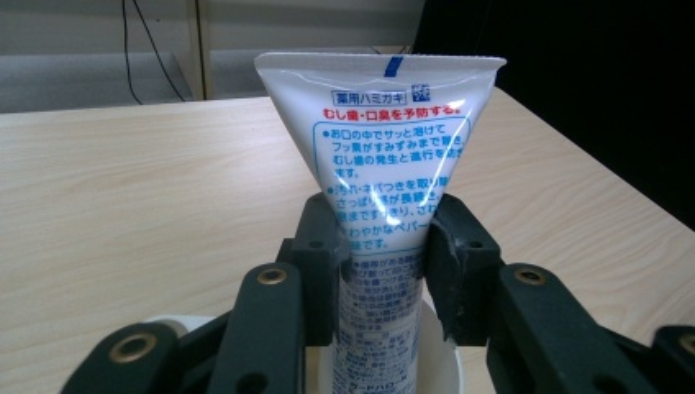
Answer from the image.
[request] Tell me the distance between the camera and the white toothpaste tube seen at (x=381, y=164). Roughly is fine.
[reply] Approx. 82 millimeters
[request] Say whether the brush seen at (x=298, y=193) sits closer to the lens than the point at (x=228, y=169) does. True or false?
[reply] Not in view
